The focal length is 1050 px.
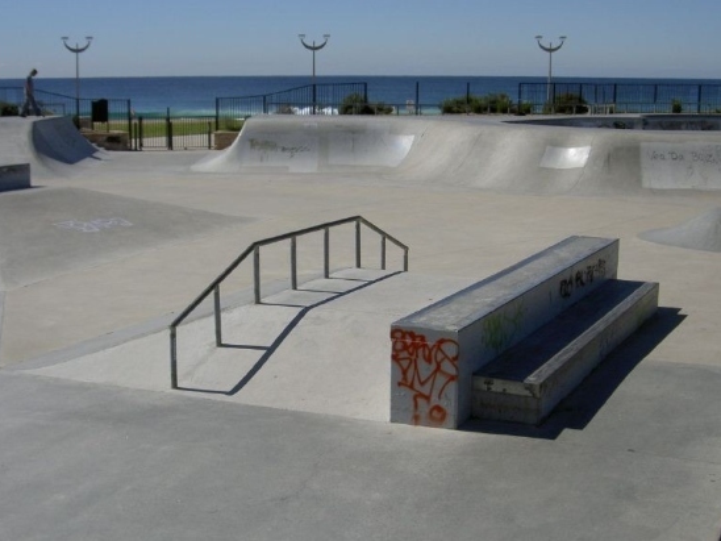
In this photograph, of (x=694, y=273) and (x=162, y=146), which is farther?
(x=162, y=146)

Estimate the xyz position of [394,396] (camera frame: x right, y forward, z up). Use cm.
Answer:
(25, 778, -93)

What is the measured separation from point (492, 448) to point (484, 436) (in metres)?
0.24

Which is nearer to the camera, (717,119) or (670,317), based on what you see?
(670,317)

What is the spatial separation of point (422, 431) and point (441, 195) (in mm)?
16611

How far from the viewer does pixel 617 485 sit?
21.5 feet

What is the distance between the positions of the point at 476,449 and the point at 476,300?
173cm

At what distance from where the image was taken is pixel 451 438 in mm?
7449

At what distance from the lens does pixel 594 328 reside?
927 centimetres

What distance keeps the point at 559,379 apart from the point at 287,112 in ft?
105

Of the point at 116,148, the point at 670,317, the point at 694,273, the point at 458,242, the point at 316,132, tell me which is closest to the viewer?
the point at 670,317

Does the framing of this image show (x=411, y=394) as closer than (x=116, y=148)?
Yes

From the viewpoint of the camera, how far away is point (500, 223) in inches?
765

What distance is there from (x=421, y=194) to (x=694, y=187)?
5.97 meters

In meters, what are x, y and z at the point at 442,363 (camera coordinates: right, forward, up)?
(0.59, 7.61, -0.67)

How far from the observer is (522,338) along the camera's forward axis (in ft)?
29.3

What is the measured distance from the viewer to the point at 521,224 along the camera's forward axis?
19286 mm

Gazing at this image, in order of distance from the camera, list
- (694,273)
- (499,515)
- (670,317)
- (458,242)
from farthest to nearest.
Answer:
(458,242) > (694,273) > (670,317) > (499,515)

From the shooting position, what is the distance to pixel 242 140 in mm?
31271

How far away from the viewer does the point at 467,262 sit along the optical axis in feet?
49.2

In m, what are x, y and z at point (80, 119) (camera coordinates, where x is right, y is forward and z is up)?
(-11.82, 44.14, 6.40)

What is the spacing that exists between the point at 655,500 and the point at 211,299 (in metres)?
6.59

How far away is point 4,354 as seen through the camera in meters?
10.2
